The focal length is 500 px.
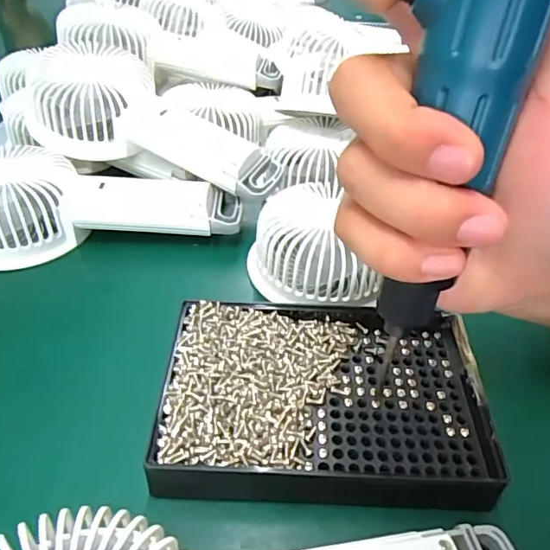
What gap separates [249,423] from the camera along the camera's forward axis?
7.95 inches

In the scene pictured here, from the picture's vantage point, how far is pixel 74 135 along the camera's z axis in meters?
0.32

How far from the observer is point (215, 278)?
0.30 m

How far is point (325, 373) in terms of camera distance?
0.23 meters

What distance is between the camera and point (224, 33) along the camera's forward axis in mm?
454

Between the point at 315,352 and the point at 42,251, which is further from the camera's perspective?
the point at 42,251

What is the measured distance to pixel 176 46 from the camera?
0.40 meters

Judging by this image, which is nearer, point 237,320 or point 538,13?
point 538,13

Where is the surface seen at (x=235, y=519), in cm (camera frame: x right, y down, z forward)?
(-1.5, 9.6, 19.5)

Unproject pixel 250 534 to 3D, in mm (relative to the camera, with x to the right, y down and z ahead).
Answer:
(-9, 99, 190)

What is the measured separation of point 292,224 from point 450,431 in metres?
0.14

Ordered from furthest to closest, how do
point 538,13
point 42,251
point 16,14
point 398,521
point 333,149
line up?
point 16,14
point 333,149
point 42,251
point 398,521
point 538,13

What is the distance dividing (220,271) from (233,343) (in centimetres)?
8.6

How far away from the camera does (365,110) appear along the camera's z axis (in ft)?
0.47

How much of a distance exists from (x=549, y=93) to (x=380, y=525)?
0.534 feet

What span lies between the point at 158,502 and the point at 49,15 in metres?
1.82

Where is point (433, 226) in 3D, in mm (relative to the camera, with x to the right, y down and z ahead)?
(46, -14, 144)

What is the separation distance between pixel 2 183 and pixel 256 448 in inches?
8.40

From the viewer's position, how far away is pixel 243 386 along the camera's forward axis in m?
0.21

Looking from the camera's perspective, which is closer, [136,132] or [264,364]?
[264,364]

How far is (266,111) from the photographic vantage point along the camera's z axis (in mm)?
397

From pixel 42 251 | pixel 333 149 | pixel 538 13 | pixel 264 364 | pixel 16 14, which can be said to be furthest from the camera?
pixel 16 14

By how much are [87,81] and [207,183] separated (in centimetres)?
10.1
